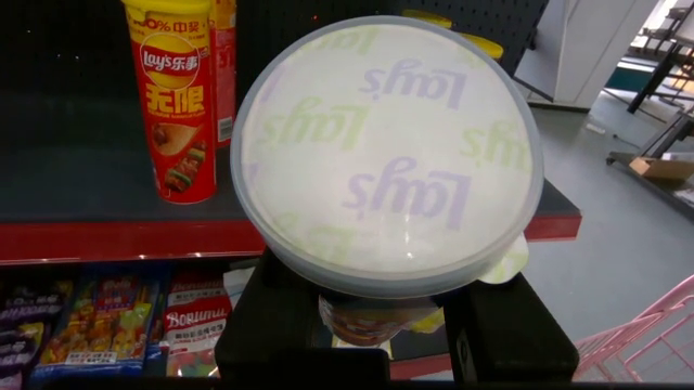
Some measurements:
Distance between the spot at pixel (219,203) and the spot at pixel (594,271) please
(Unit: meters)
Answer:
2.19 m
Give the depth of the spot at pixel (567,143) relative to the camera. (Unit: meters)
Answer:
3.18 m
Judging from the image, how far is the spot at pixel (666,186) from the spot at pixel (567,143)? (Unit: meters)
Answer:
0.77 m
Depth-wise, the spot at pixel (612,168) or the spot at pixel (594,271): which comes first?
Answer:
the spot at pixel (594,271)
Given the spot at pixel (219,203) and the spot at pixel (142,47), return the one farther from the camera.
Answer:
the spot at pixel (219,203)
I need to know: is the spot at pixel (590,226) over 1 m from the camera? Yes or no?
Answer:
yes
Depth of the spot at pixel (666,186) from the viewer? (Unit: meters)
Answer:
2.83 m
